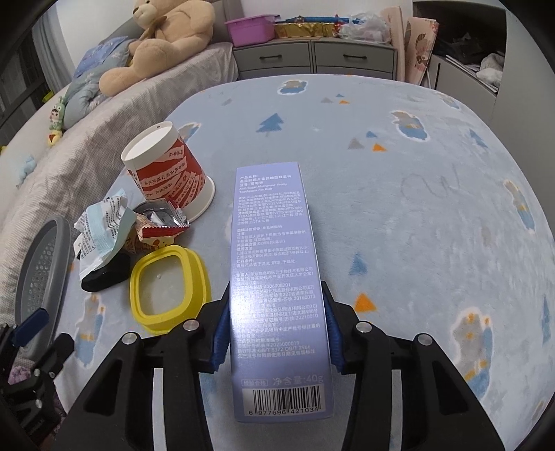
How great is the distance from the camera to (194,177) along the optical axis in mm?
172

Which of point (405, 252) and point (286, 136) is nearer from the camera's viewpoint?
point (405, 252)

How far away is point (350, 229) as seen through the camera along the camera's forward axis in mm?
159

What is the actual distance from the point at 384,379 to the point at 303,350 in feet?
0.128

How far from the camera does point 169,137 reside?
0.449 feet

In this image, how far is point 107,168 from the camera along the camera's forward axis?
0.446 m

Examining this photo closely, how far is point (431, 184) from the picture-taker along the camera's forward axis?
172mm

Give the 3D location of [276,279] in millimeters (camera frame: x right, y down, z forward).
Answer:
(-1, 22, 98)

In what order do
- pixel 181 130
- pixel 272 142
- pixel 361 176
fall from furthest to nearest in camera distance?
pixel 181 130, pixel 272 142, pixel 361 176

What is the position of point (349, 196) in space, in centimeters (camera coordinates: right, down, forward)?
(6.2, -3.1, 17.6)

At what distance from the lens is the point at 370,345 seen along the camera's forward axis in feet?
0.210

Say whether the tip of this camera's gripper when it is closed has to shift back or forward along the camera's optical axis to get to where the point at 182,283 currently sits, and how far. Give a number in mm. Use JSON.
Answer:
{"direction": "forward", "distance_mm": 25}

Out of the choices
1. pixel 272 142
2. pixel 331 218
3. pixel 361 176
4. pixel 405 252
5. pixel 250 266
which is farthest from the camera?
pixel 272 142

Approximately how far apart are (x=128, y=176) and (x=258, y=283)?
11.58 inches

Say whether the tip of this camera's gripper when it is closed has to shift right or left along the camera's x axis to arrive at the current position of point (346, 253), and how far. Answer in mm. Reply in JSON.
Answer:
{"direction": "right", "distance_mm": 49}

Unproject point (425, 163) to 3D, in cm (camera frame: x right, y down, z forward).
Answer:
(16.5, -7.7, 18.8)

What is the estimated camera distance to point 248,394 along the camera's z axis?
69mm

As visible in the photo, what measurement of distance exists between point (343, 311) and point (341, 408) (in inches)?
2.88

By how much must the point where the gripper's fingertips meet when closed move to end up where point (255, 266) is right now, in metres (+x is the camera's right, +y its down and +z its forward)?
(-0.012, -0.020, -0.027)

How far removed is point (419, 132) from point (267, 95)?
0.261 meters

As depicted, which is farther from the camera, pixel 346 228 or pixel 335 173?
pixel 335 173

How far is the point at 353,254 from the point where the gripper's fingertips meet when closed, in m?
0.060

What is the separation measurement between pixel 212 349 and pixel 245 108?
345 millimetres

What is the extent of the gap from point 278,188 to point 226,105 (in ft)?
0.979

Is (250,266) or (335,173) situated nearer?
(250,266)

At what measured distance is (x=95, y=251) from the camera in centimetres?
12.1

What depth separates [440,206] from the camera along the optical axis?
156mm
